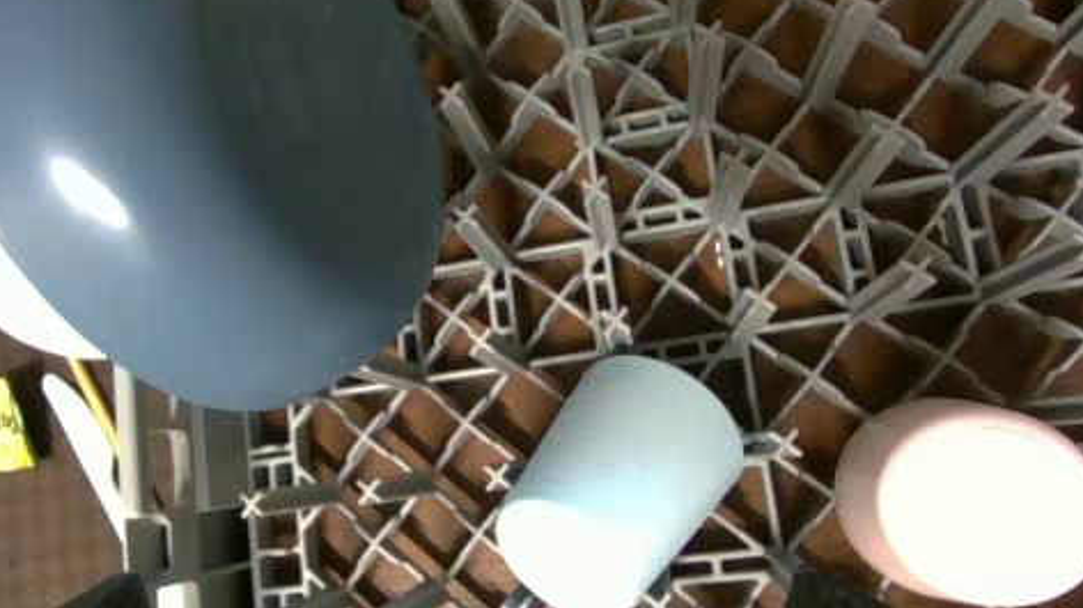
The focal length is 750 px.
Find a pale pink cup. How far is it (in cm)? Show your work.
Position in the image: (969, 492)
Edge pixels: (956, 600), (989, 406)
Apparent size = √((989 − 956)² + (600 − 406)²) = 197 px
True size ≈ 5.9 cm
Depth = focal length × true size ÷ apparent size = 750 × 5.9 ÷ 197 = 22.5 cm
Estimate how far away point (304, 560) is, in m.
0.386
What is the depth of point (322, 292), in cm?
22.4
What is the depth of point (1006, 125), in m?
0.286
